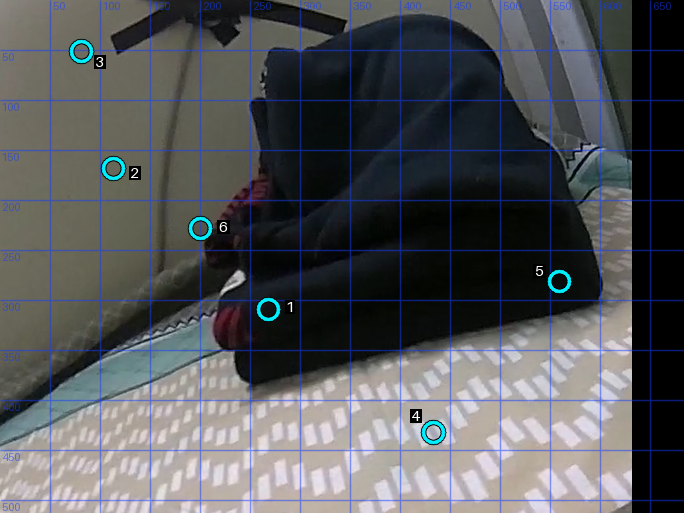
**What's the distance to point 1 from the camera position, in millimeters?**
310

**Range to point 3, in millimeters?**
504

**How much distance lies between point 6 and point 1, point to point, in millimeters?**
259

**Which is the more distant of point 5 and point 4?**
point 5

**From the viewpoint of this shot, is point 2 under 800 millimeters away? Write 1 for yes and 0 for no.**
1

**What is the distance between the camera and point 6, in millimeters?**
551

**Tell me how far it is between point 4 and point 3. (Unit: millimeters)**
451

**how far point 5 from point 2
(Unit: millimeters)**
396

